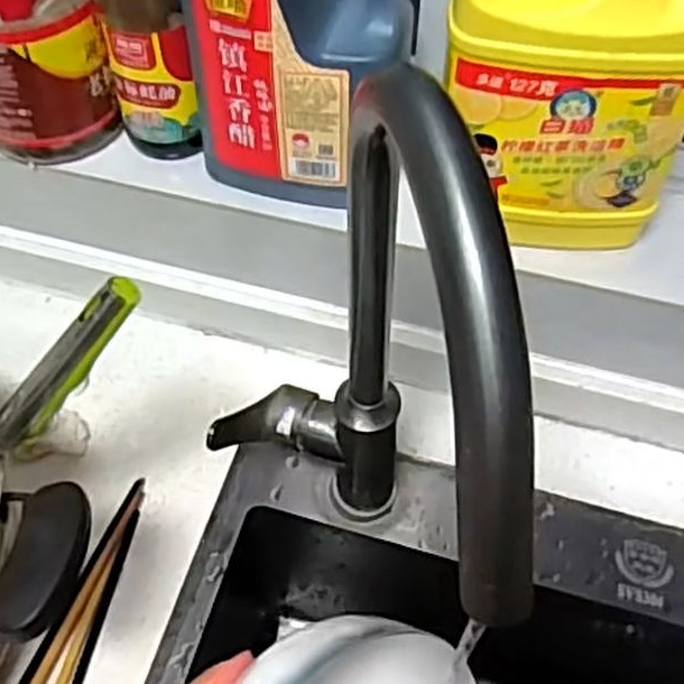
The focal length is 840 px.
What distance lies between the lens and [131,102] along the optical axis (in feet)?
1.86

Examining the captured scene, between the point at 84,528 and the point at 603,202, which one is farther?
the point at 603,202

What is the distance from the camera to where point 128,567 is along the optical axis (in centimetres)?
57.6

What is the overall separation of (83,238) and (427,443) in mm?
324

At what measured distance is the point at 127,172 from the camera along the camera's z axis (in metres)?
0.61

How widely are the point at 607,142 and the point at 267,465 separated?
318 mm

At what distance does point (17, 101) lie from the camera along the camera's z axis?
0.55 metres

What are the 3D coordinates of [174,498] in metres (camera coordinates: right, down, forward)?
(-0.119, 0.110, 0.606)

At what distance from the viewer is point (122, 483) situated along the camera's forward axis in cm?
60.2

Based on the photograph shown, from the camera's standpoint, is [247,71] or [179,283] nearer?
[247,71]

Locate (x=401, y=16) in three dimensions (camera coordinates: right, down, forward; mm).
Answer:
(36, -194, 490)

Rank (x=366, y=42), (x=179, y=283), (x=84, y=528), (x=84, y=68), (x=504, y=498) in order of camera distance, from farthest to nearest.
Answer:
(x=179, y=283), (x=84, y=68), (x=366, y=42), (x=84, y=528), (x=504, y=498)

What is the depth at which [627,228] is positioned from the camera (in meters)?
0.54

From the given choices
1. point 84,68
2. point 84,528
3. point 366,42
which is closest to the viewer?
point 84,528

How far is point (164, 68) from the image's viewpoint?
543 mm

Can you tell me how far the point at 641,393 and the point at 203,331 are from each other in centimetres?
33.7

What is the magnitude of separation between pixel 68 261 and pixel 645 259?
440 mm

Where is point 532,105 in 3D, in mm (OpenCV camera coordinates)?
(106, -132, 468)

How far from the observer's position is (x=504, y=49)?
44.7 centimetres

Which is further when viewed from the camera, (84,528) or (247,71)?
(247,71)

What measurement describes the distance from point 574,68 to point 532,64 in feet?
0.07

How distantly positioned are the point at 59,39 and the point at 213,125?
0.373ft

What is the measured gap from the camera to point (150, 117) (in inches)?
22.73
